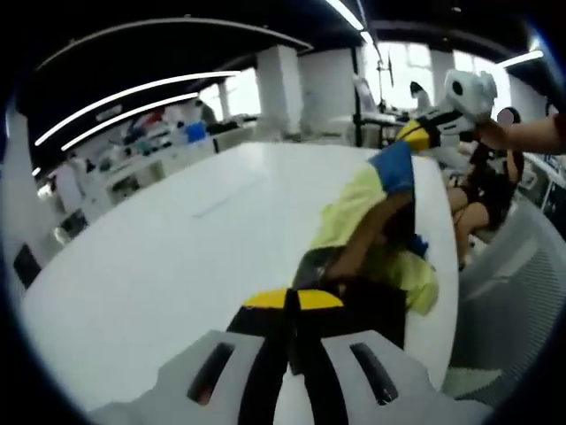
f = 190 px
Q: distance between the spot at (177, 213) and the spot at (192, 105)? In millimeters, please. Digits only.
6366
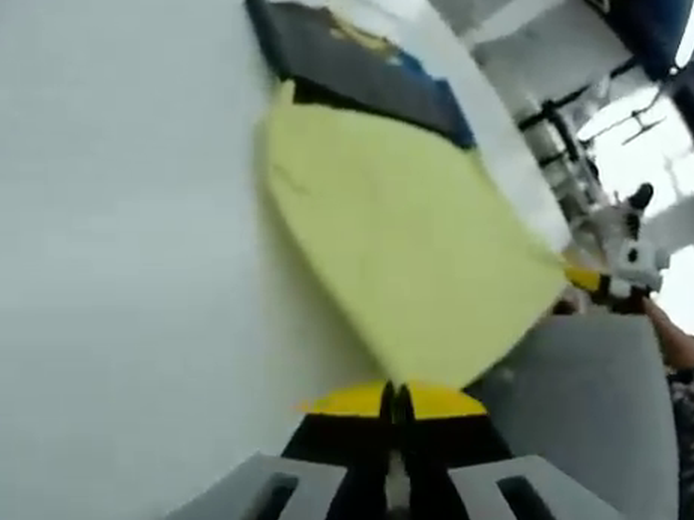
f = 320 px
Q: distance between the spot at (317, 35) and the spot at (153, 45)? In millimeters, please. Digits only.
179
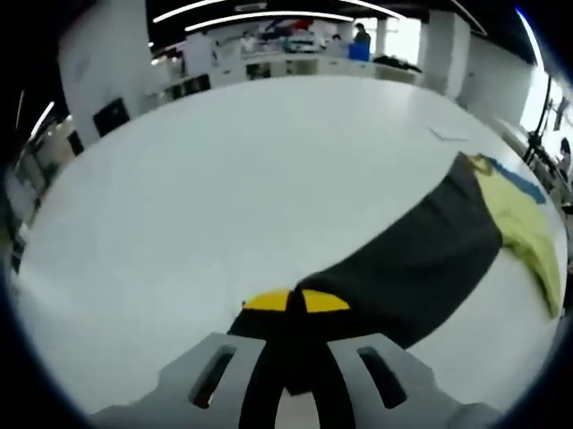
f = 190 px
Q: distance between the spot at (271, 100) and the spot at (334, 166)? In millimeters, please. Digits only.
315
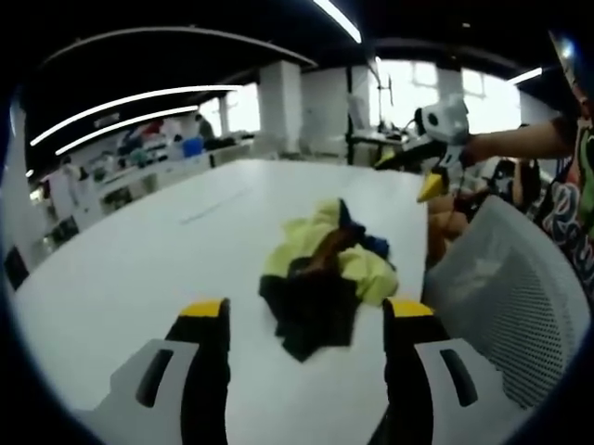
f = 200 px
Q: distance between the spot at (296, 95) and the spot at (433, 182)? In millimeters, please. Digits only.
4806
